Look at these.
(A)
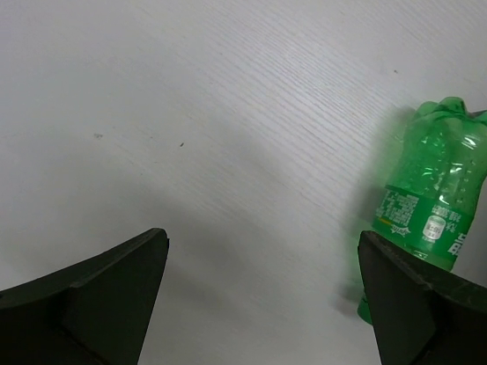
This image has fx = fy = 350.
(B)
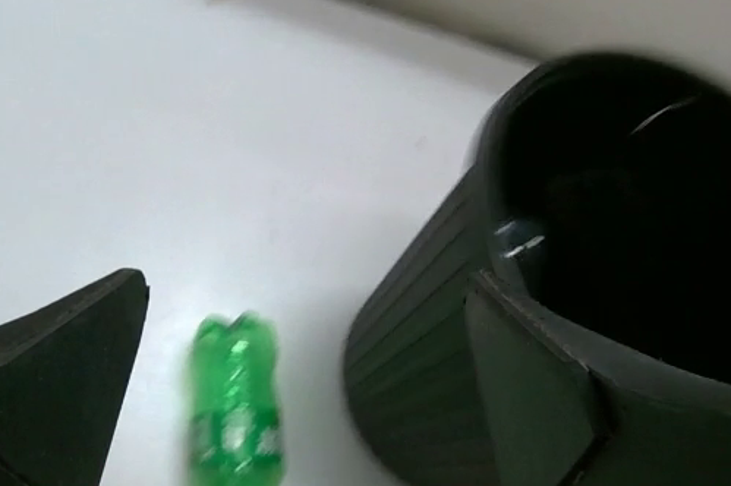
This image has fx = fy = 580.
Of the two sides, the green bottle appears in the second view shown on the left.
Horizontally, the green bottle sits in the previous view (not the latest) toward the right.
